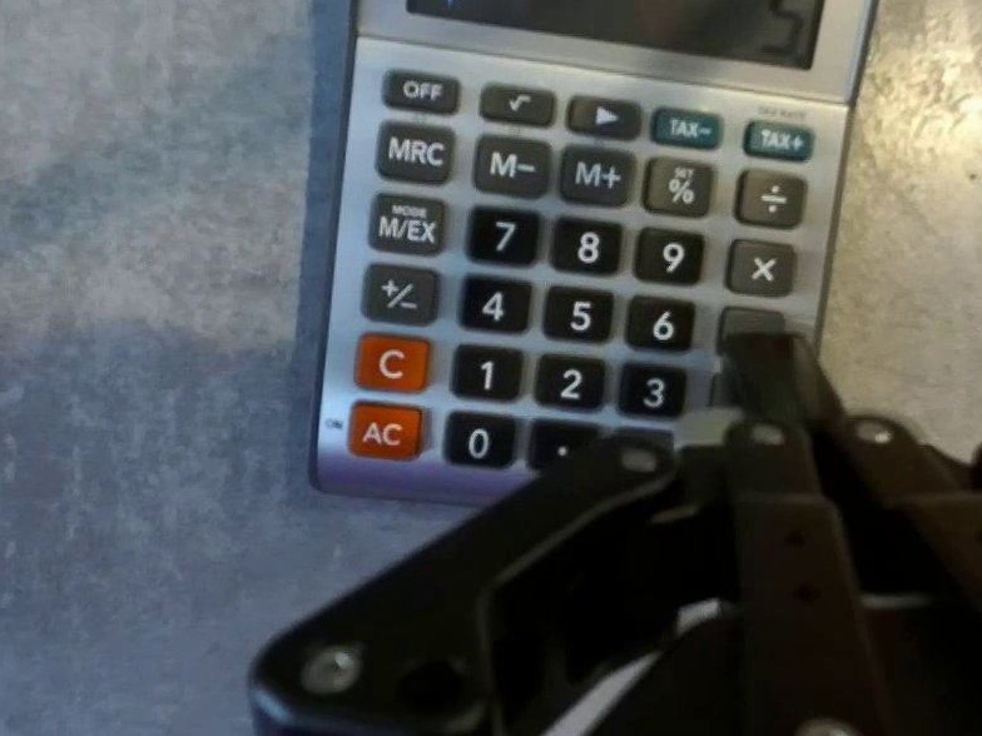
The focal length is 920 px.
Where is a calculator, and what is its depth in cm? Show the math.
Pixel: (581, 215)
Edges: (344, 146), (841, 184)
Size in pixels = sqrt((841 - 344)**2 + (184 - 146)**2) = 498 px
Actual size ~ 10.1 cm
Depth = focal length * actual size / size in pixels = 920 * 10.1 / 498 = 18.7 cm
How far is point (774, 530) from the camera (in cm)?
9.8
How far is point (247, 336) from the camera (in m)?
0.20
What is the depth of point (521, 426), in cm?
19.1
